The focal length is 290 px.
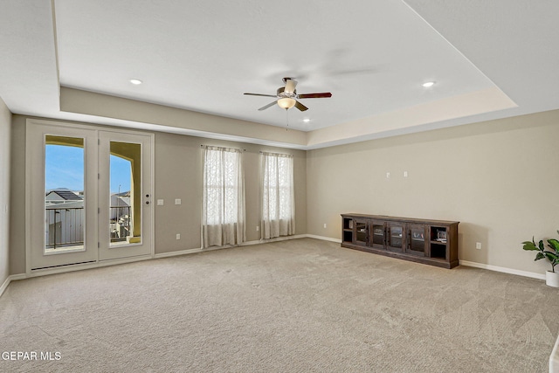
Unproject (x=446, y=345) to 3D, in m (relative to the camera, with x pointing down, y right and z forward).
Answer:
(1.34, 1.41, 2.44)

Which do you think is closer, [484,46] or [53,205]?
[484,46]

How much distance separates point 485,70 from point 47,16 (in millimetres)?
3674

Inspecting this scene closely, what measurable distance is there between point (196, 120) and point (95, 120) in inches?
64.4

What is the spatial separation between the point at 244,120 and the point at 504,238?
5139 millimetres

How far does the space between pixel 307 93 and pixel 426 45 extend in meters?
1.84

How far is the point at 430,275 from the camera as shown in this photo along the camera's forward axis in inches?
174

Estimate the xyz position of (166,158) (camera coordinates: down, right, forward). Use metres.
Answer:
(-0.55, -2.24, 5.72)

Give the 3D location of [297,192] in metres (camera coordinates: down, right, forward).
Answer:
(0.17, 0.49, 7.96)

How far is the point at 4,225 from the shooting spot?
395cm

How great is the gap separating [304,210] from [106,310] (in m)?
5.63

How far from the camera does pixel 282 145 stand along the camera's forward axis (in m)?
7.22

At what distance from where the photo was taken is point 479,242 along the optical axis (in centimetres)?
490

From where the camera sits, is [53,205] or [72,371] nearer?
[72,371]

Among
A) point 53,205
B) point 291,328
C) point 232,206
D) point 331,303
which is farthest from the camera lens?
point 232,206

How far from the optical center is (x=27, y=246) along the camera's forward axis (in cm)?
438

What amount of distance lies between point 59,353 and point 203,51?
305cm

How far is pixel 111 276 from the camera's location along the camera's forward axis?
441 cm

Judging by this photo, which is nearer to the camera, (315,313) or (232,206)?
(315,313)

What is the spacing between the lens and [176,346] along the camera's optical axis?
246 centimetres

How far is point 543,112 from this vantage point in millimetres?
4289

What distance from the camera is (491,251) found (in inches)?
188

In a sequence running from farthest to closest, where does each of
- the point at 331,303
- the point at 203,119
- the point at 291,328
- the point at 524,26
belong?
the point at 203,119 → the point at 331,303 → the point at 291,328 → the point at 524,26
